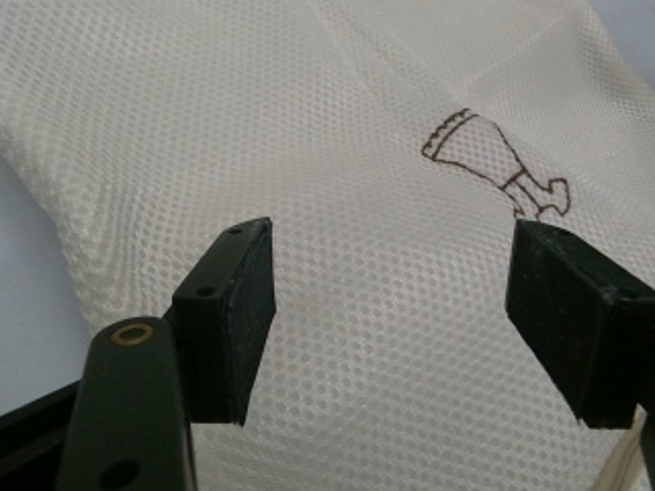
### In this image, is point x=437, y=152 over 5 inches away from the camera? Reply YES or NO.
YES.

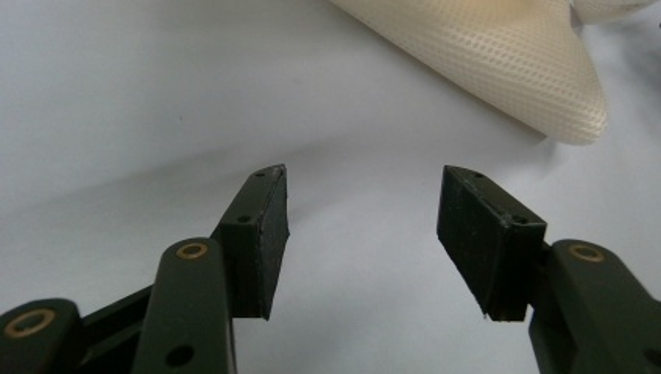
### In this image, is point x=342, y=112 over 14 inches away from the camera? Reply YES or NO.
NO.

